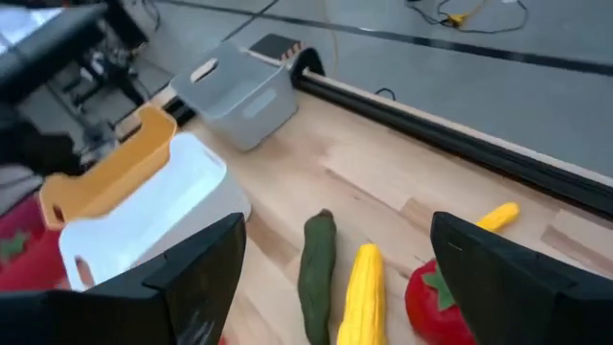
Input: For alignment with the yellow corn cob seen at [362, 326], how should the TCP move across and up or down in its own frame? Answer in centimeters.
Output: 3.1 centimeters to the right, 14.5 centimeters down
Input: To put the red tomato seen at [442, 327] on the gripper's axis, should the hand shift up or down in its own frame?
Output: down
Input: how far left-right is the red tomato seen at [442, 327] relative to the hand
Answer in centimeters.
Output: 8.0 centimeters to the right
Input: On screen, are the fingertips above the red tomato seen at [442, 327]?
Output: yes
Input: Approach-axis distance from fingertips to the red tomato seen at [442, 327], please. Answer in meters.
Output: around 0.068 meters
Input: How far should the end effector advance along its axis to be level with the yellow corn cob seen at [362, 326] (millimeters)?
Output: around 94 millimeters
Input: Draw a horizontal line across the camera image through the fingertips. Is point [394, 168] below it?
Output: no
